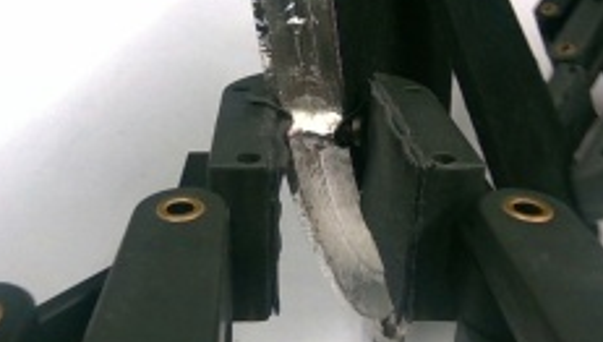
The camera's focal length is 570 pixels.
How far does the spot at (351, 160) lie from the point of view of this shot, in centimeters? Tell me briefly.
The depth at the spot at (351, 160) is 10.3 cm.

From this vantage point, how far off is the spot at (327, 244), in centimeters? Tell me briefly.
The depth at the spot at (327, 244) is 10.5 cm.

Any idea how far the spot at (460, 181) is from the spot at (322, 272), in centimeters? Answer in a sentence.
The Euclidean distance from the spot at (460, 181) to the spot at (322, 272) measures 10.8 cm.

